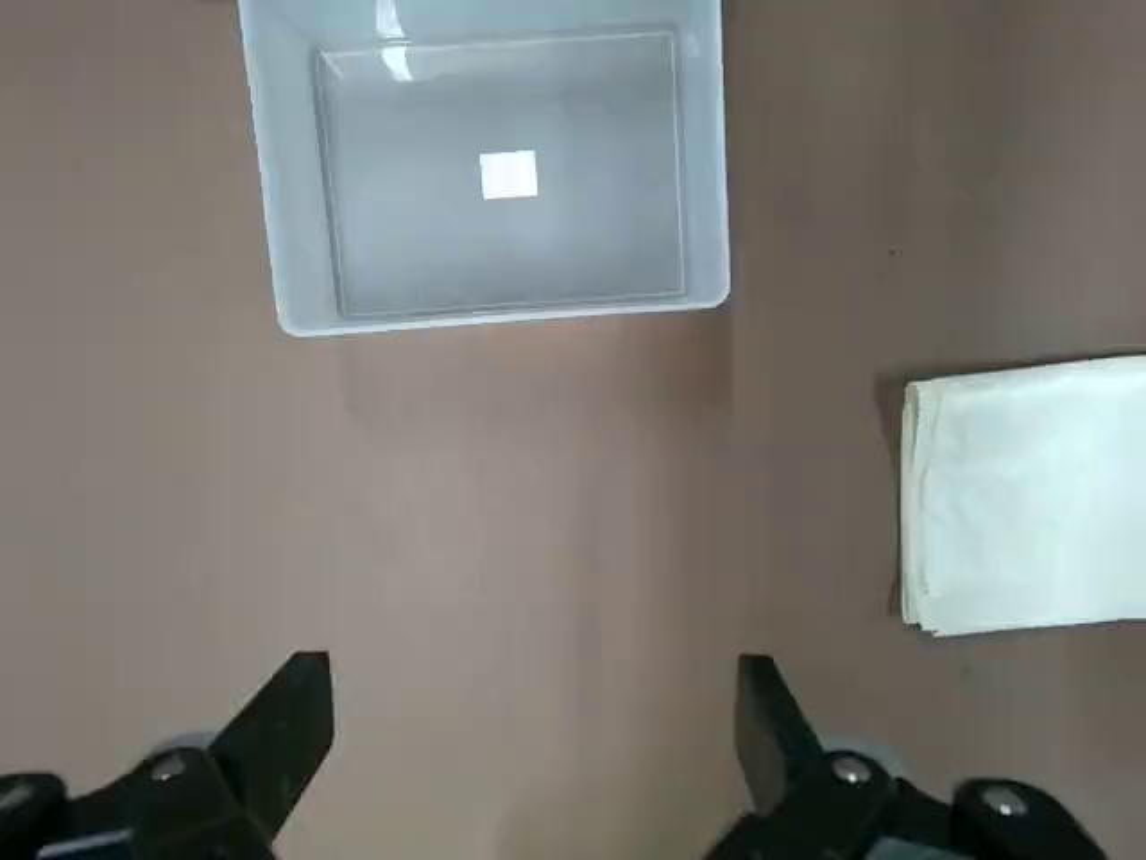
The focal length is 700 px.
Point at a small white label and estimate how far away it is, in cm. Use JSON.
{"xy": [509, 174], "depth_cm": 57.6}
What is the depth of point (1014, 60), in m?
0.566
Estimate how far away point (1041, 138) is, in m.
0.575
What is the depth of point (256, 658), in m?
0.631
